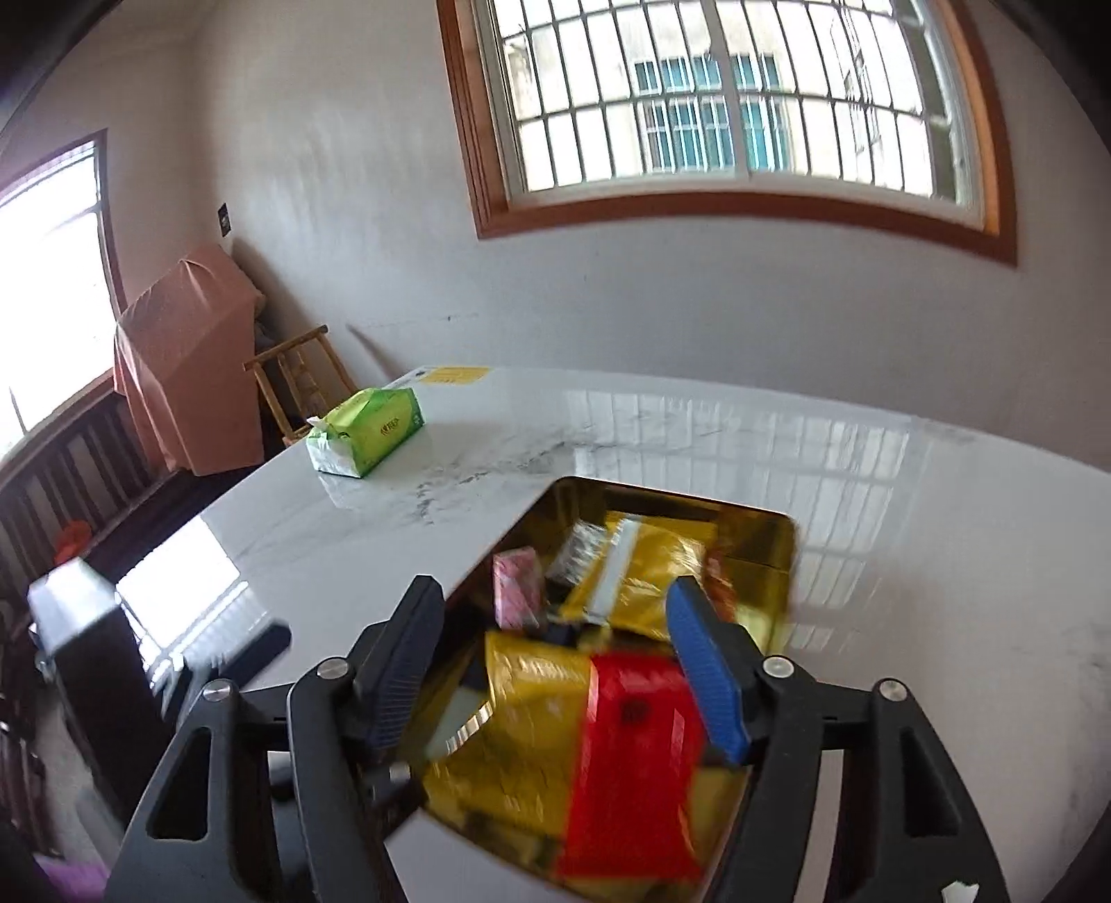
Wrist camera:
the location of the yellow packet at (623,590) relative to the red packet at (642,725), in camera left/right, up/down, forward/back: 0.0 cm left, 4.4 cm up and 6.6 cm forward
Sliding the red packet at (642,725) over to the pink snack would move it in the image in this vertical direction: up.
